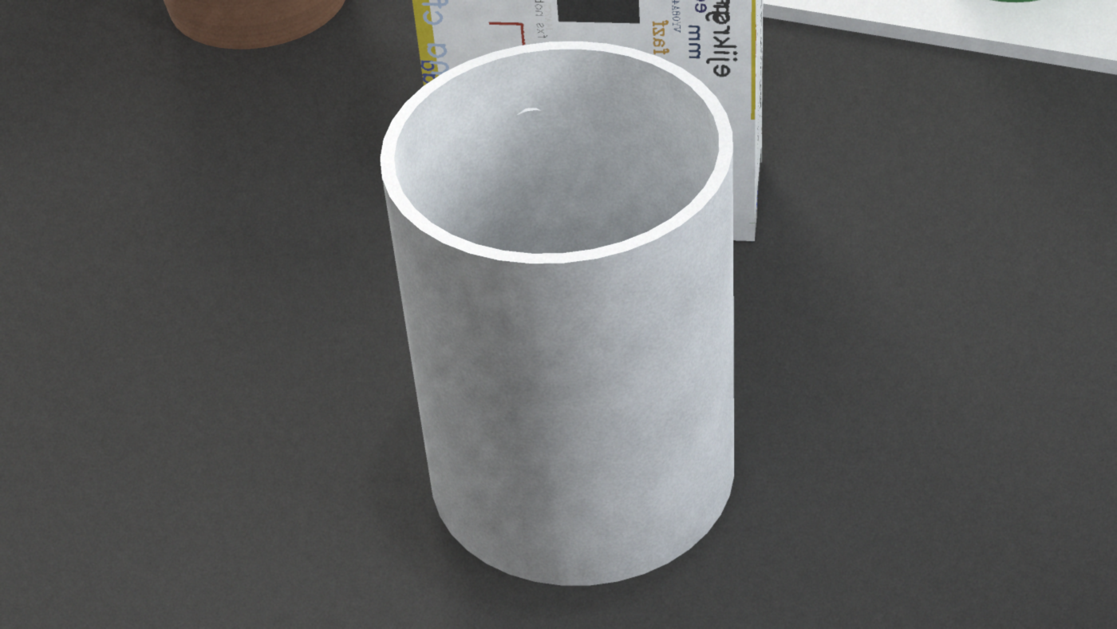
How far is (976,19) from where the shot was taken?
0.639 metres

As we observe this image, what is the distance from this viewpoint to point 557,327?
16.92 inches

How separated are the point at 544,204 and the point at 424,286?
0.071 metres

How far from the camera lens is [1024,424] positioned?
51.9 centimetres

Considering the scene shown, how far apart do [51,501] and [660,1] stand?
204mm

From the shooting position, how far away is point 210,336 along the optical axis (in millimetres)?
562

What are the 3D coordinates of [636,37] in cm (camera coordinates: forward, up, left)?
(53.2, 7.3, -2.1)

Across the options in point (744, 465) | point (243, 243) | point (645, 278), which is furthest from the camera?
point (243, 243)

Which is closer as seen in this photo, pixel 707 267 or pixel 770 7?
pixel 707 267

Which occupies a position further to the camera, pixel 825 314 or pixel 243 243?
pixel 243 243

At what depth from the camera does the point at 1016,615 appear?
18.68 inches

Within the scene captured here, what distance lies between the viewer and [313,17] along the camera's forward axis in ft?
2.172

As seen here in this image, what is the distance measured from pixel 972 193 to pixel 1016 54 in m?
0.068

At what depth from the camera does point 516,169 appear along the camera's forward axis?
49.4 centimetres

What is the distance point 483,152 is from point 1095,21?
245 mm

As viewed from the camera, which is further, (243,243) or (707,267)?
(243,243)

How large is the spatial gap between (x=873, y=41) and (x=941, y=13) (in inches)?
0.93

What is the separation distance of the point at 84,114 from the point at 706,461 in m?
0.264

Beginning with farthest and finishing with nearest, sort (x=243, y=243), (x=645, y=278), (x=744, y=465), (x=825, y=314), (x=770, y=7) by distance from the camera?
1. (x=770, y=7)
2. (x=243, y=243)
3. (x=825, y=314)
4. (x=744, y=465)
5. (x=645, y=278)

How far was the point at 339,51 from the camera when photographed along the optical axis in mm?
657

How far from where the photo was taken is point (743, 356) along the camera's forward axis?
54.3 cm

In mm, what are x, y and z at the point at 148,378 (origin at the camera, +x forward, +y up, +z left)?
(551, -18, 112)

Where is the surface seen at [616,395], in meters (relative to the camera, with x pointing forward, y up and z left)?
(0.446, -0.018, -0.013)
